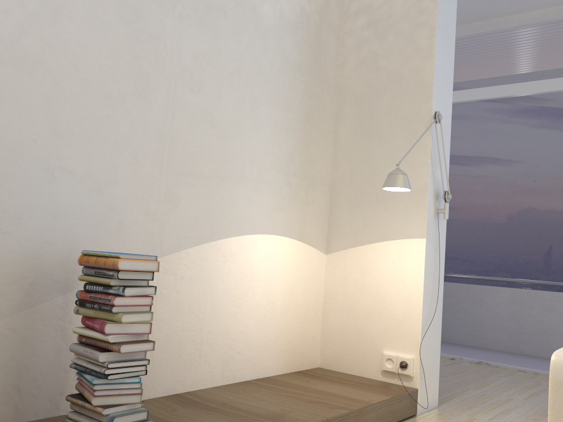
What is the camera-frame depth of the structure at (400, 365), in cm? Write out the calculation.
Opposite edges: (382, 361), (413, 367)
Actual size parallel to the image plane ≈ 20.4 cm
Size in pixels = √((413 - 382)² + (367 - 361)²) = 32 px
Focal length ≈ 560 px
Distance from the camera = focal length × actual size / size in pixels = 560 × 20.4 / 32 = 357.0 cm
